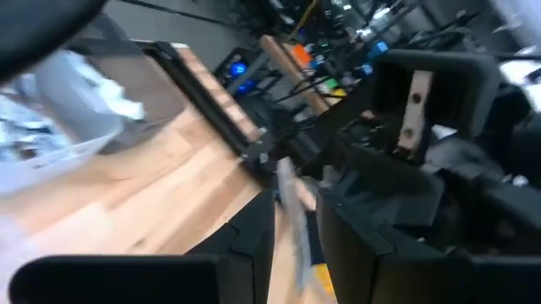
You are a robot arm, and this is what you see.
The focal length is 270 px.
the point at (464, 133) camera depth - 0.14 m
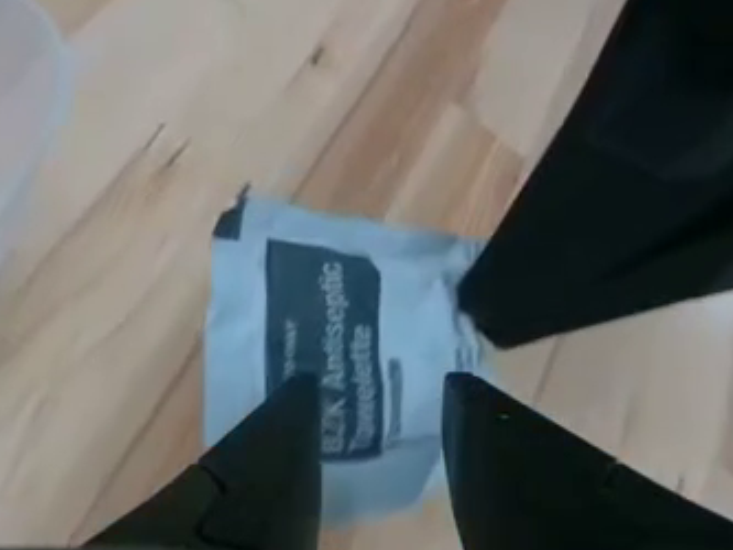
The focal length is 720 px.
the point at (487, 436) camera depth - 0.09 m
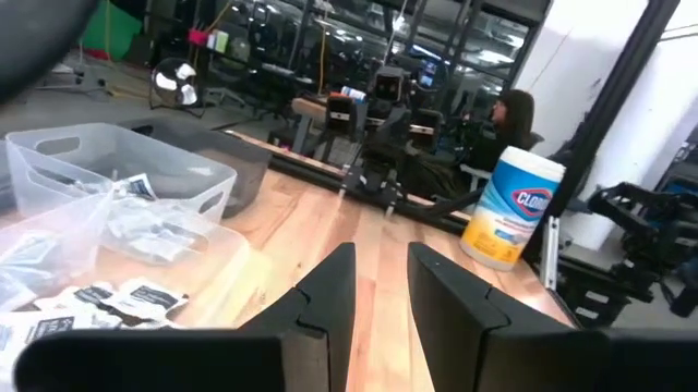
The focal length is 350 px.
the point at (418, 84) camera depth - 0.60 m
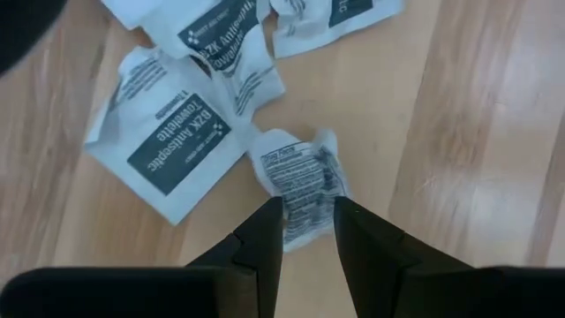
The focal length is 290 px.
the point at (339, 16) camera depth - 0.12 m
